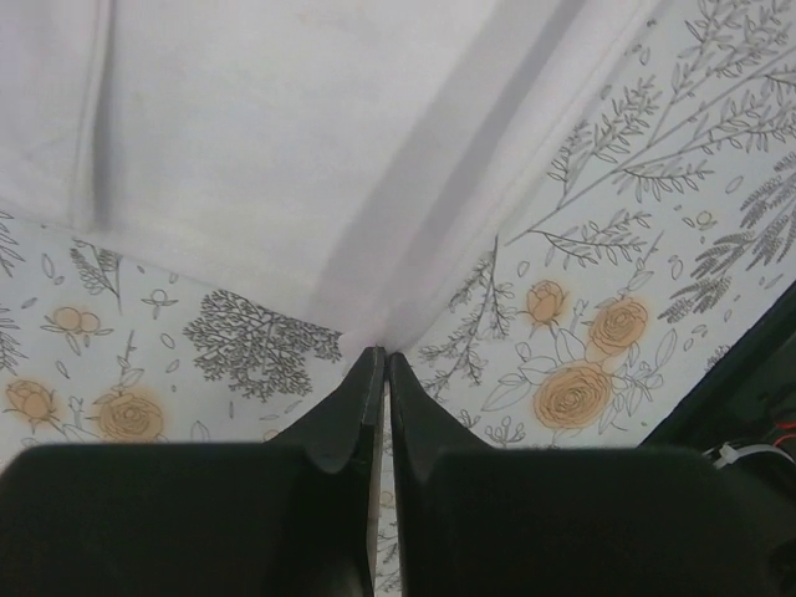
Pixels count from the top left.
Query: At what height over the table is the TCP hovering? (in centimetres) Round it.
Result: The tips are 5 centimeters up.
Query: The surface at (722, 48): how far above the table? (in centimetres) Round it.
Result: It's 0 centimeters up.
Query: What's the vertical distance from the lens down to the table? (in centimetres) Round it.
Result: It's 18 centimeters up.
